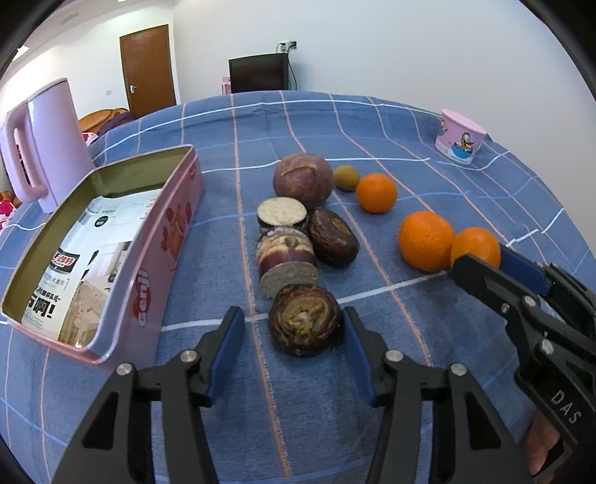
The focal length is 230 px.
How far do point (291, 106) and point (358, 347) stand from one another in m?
0.382

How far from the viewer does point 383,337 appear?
11.3 centimetres

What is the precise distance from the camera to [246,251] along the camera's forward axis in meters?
0.155

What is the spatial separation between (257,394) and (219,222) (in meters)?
0.132

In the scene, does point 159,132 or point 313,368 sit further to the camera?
point 159,132

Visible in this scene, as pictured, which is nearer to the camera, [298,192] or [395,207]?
[298,192]

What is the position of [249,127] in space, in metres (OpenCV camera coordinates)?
(-0.067, -0.201, 0.317)

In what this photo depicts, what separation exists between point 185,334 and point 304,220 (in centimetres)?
10.0

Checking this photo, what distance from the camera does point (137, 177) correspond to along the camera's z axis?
197 mm

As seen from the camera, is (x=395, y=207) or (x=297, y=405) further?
(x=395, y=207)

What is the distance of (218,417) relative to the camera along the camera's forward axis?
0.084 m

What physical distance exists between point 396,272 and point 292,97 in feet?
1.149

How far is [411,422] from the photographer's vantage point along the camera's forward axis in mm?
44

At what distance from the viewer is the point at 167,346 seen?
0.108 m

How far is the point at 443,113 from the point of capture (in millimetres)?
291

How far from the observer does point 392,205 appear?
0.601 feet

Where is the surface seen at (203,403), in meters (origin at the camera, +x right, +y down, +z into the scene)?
(-0.030, 0.050, 0.060)

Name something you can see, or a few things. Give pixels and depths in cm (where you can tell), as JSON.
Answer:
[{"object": "pink kettle", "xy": [45, 149]}, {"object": "open pink tin", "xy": [93, 253]}, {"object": "dark wrinkled passion fruit", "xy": [305, 325], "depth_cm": 9.7}]
